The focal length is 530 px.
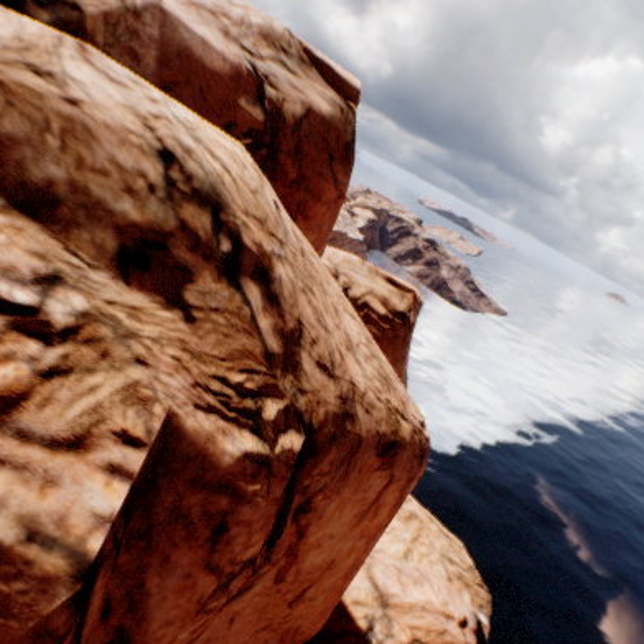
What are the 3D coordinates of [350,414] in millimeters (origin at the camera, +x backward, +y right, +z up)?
(-9448, 486, -1708)

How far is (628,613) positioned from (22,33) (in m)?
63.5

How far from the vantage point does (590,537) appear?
60.2m

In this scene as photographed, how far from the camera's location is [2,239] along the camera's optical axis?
4853 mm

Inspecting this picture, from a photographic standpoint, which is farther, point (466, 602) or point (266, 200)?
point (466, 602)

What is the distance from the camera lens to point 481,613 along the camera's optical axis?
18.1 m

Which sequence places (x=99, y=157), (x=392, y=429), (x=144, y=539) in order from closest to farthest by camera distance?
(x=144, y=539), (x=99, y=157), (x=392, y=429)

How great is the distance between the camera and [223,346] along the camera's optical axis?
6.79 meters

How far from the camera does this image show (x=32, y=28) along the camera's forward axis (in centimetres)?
660

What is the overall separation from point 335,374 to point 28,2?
24.5ft

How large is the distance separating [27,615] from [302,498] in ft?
18.2

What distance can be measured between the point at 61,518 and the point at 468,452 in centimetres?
6598

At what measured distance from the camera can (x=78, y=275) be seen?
5.36m

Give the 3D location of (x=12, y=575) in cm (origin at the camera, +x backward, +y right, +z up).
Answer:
(-333, -216, -177)

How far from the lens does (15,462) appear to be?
371 cm

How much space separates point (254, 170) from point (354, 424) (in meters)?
5.10

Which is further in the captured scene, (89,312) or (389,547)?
(389,547)

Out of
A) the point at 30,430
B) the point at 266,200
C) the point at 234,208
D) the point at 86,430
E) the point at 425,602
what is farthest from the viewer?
the point at 425,602

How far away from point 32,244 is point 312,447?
497 centimetres

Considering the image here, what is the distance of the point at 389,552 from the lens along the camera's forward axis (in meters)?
18.0

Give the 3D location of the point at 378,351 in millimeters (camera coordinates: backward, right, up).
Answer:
(-13331, 1364, -815)

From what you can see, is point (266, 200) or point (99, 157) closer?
point (99, 157)

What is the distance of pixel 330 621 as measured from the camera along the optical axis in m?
15.5
